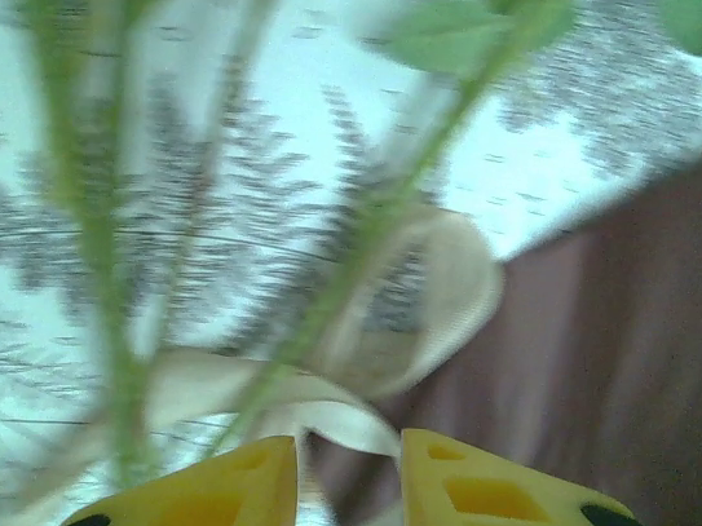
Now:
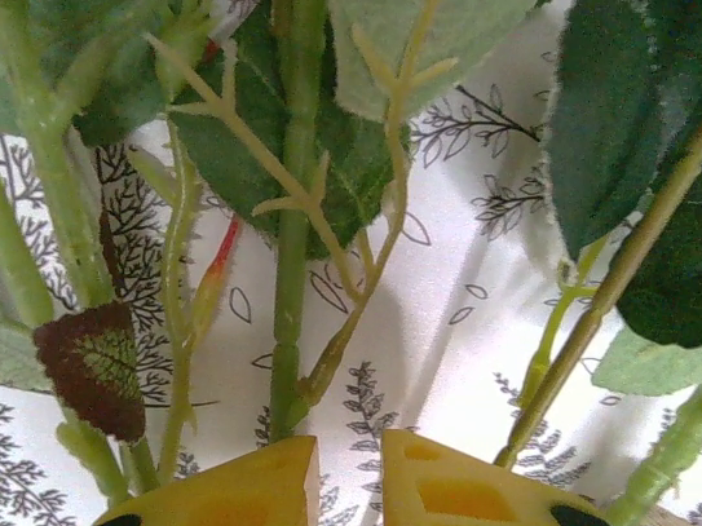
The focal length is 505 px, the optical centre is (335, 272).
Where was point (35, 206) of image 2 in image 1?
out of view
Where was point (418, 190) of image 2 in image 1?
out of view
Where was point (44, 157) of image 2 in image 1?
out of view
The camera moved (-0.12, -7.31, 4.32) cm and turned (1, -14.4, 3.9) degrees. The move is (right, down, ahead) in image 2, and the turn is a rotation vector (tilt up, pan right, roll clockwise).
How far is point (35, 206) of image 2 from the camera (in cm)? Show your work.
In image 1: out of view, so can't triangulate
Depth ≈ 7.9 cm
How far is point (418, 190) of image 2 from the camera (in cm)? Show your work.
In image 1: out of view, so can't triangulate
Depth ≈ 8.8 cm
